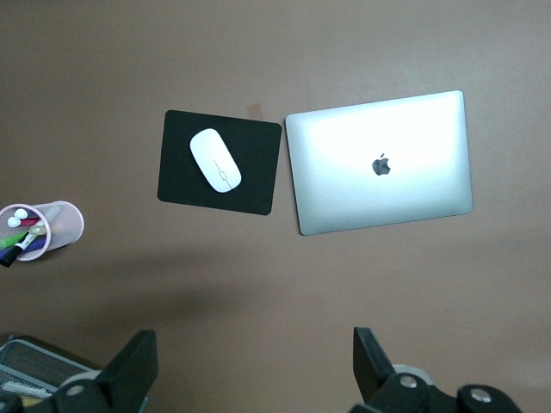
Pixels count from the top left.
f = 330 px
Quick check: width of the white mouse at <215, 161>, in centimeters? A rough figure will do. 6 cm
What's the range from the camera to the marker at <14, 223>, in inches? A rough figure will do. 19 in
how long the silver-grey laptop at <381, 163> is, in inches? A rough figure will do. 12 in
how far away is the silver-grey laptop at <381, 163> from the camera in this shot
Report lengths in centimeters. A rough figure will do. 57 cm
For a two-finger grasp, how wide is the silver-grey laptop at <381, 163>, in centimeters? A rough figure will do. 21 cm
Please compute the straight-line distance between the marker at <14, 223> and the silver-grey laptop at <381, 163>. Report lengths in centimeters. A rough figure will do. 58 cm
